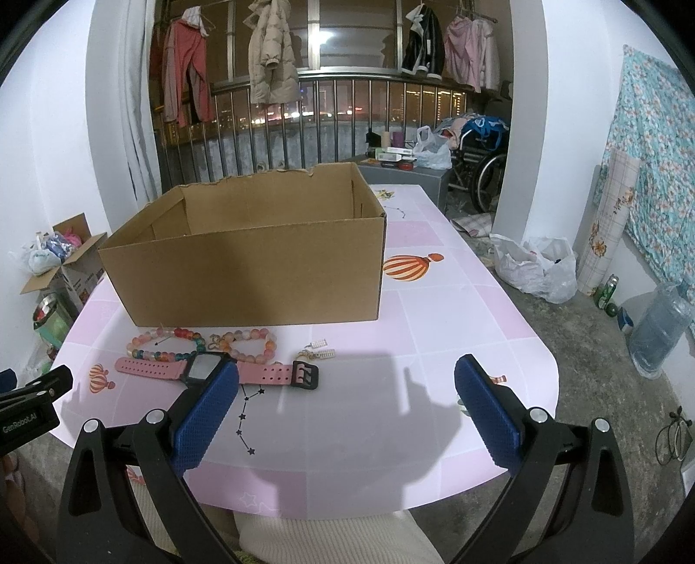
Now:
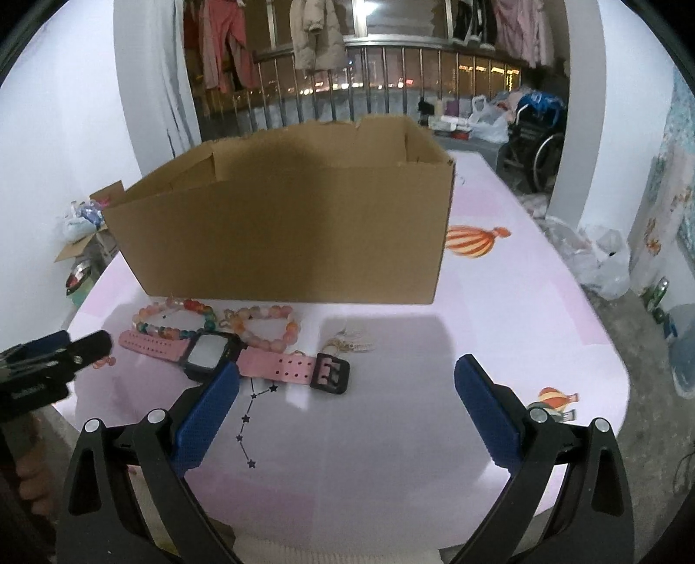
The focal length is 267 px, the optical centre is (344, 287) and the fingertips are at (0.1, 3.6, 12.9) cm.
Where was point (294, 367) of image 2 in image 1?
[276, 373]
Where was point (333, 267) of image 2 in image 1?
[297, 297]
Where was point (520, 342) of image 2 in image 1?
[453, 342]
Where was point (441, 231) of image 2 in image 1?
[378, 267]
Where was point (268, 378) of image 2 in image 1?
[256, 383]
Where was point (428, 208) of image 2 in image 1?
[366, 250]
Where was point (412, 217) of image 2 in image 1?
[355, 257]
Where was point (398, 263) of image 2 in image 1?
[347, 291]
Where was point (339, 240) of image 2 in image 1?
[301, 276]
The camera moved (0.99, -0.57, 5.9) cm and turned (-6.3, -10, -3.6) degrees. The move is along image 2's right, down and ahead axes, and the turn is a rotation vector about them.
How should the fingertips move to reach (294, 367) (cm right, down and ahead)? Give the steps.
Same point in image 1: (276, 373)
Lens distortion: too large to triangulate
Depth by eye ≈ 16.9 cm
Right of the camera ≈ -3.3 cm
Down from the camera ≈ 5.2 cm
Offset = (right, down, depth) − fingertips = (-3.3, 5.2, 16.9) − (0.1, 3.6, 12.9) = (-3.4, 1.6, 4.0) cm
Is that point where the fingertips would close? no
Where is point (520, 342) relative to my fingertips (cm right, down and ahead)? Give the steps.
Same point in image 1: (453, 342)
Lens distortion: too large to triangulate
Depth by eye ≈ 16.8 cm
Right of the camera ≈ 13.4 cm
Down from the camera ≈ 4.1 cm
Offset = (right, down, depth) − fingertips = (13.4, 4.1, 16.8) − (0.1, 3.6, 12.9) = (13.3, 0.5, 3.9) cm
Is that point where the fingertips would close? no
